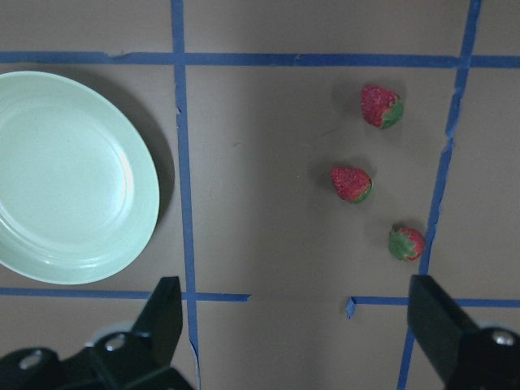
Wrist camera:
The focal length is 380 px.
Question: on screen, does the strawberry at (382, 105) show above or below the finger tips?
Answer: above

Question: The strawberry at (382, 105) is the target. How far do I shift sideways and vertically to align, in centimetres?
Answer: 7.6 cm right and 7.8 cm up

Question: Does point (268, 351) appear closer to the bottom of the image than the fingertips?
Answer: yes

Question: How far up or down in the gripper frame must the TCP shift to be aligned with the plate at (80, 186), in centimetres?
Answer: 0.5 cm up

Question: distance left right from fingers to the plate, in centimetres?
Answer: 19.0 cm left

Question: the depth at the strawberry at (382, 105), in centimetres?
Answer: 30.0 cm

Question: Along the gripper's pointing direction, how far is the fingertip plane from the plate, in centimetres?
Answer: 19.6 cm

